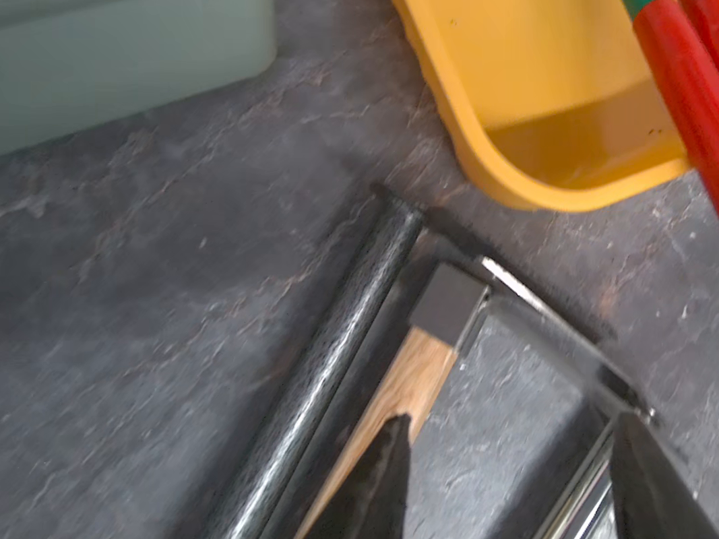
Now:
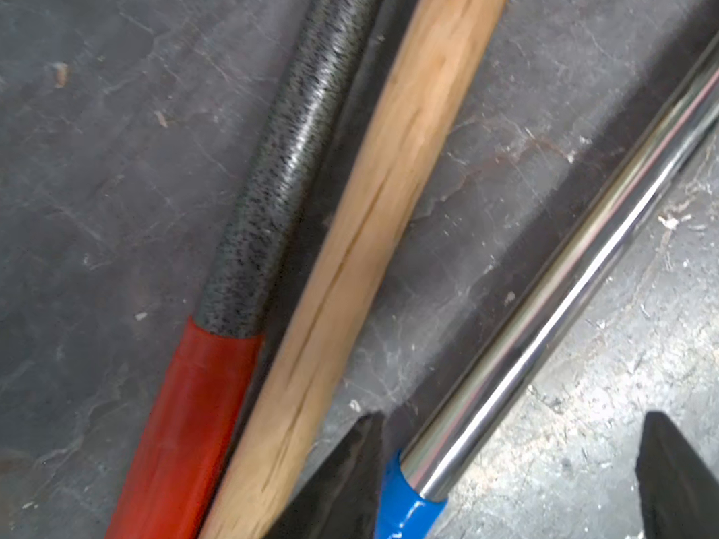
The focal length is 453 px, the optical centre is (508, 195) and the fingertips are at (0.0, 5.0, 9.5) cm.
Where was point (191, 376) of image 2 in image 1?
out of view
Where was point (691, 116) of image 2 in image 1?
[561, 538]
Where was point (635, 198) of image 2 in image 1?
out of view
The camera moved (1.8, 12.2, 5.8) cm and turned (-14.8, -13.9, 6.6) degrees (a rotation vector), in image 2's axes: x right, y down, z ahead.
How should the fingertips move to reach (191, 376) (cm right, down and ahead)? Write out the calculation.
Match in image 1: out of view, so can't triangulate
Depth ~ 14.8 cm
Right of the camera ~ -10.4 cm
Down from the camera ~ 5.6 cm
Offset = (right, down, depth) - fingertips = (-10.4, 5.6, 14.8) - (0.0, 5.0, 9.5) = (-10.4, 0.6, 5.3) cm
Would the fingertips close on that exact spot? no
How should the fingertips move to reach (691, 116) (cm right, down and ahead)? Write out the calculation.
Match in image 1: (561, 538)
Lens distortion: small, but non-square pixels can throw off triangulation
Depth ~ 16.7 cm
Right of the camera ~ 6.7 cm
Down from the camera ~ -2.7 cm
Offset = (right, down, depth) - fingertips = (6.7, -2.7, 16.7) - (0.0, 5.0, 9.5) = (6.7, -7.7, 7.2) cm
Would the fingertips close on that exact spot? no
